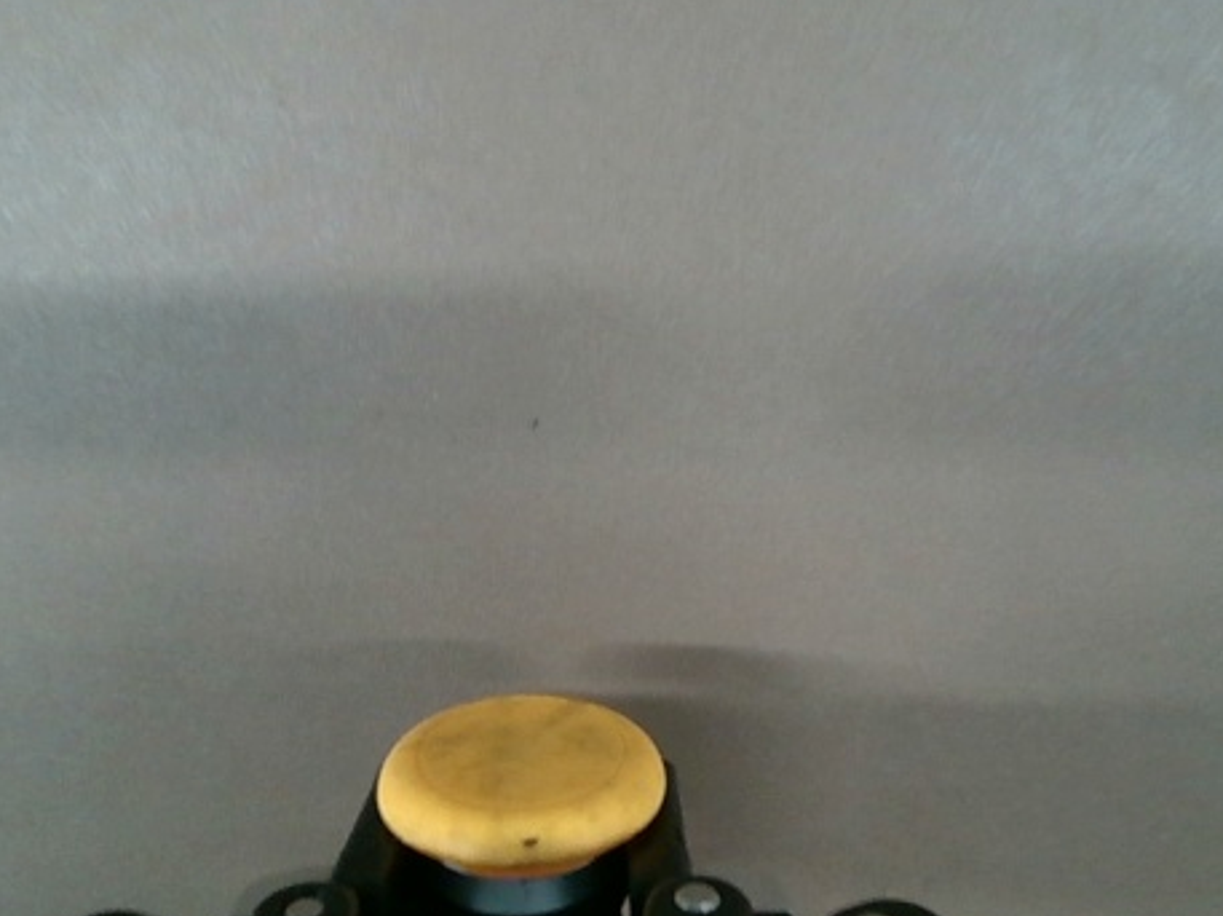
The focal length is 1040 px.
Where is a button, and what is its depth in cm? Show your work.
Pixel: (525, 786)
Edges: (375, 787), (667, 787)
Size in pixels = 667 - 375 = 292 px
Real size ≈ 3.9 cm
Depth = focal length × real size / size in pixels = 1040 × 3.9 / 292 = 13.9 cm
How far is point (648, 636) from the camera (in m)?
0.179
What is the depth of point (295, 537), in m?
0.183
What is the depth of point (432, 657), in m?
0.184
